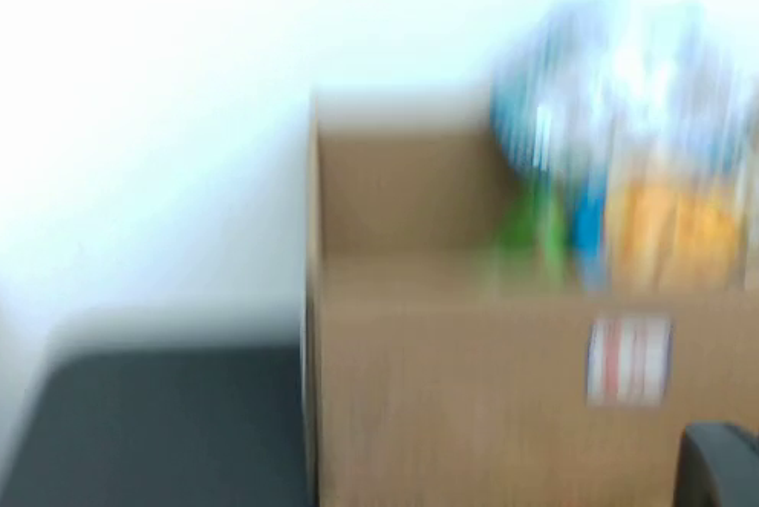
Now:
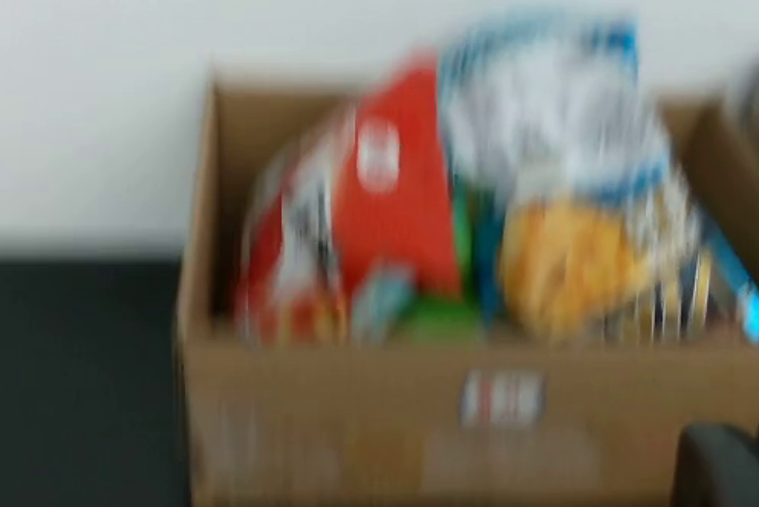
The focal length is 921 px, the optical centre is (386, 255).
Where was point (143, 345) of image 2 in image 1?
[258, 413]
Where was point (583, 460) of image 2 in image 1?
hidden
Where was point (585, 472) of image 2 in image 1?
hidden
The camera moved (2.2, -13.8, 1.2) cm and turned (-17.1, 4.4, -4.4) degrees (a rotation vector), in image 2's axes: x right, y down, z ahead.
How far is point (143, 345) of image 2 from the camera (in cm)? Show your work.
In image 1: (258, 413)
Lens distortion: small
Corrected for the turn = (258, 413) rotated by (17.1, -4.4, 4.4) degrees = (184, 123)
Parallax in y = 123 - 345 = -222 px
Pixels from centre = 123 - 255 = -132 px
Depth = (focal length * move down - pixels from centre * move ahead) / parallax = (921 * (-13.8) - (-132) * 1.2) / (-222) = (-12709.8 - (-158.4)) / (-222) = -12551.4 / (-222) = 56.5 cm
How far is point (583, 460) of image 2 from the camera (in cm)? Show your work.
In image 1: hidden, so can't triangulate
Estimated depth ≈ 46.7 cm
